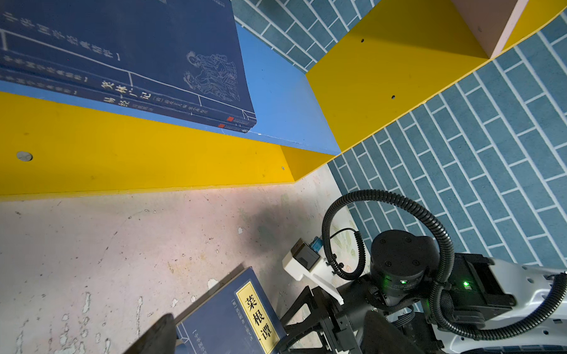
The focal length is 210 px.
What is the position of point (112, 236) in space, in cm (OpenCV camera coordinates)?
(-18.8, 6.0, 21.5)

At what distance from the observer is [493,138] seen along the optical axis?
2.094 ft

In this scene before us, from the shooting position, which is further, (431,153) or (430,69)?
(431,153)

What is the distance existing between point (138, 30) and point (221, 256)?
26.0 centimetres

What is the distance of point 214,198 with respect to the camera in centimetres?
34.5

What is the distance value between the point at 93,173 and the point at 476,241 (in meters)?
0.92

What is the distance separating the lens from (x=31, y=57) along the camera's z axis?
0.313 feet

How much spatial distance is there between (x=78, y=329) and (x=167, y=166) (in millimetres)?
192

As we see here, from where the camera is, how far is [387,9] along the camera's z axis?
439 mm

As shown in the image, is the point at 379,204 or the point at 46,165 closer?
the point at 46,165

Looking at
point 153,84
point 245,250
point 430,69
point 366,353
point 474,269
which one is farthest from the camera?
point 430,69

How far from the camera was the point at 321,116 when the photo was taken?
1.619 feet

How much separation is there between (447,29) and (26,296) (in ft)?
2.02

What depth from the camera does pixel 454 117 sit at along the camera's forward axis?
68.2 centimetres

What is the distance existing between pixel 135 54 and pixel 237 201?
0.27 meters

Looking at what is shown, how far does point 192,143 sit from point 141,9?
20.7cm

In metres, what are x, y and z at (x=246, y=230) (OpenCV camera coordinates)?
(-0.068, 0.091, 0.366)

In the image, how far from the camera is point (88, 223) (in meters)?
0.20

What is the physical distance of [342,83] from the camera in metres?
0.49

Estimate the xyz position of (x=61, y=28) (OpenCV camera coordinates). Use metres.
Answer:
(-0.114, -0.071, 0.109)

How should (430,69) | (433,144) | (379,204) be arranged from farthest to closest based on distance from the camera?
(379,204) → (433,144) → (430,69)

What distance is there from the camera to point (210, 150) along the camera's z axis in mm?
370
